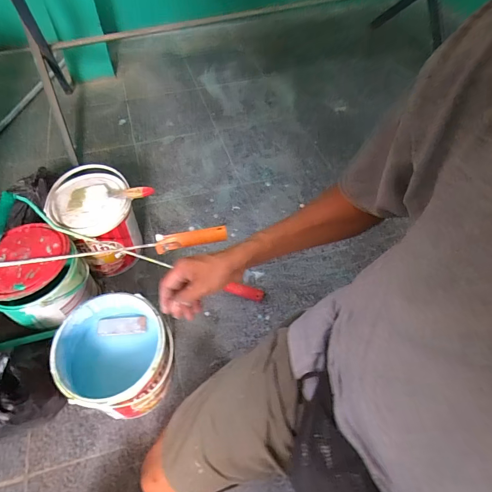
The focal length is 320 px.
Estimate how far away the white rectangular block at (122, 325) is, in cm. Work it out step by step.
Endpoints: (97, 327), (146, 324)
Actual size ≈ 9.7 cm
Apparent size = √((146 − 97)² + (327 − 324)²) = 49 px
Depth = focal length × actual size ÷ apparent size = 320 × 9.7 ÷ 49 = 63.3 cm
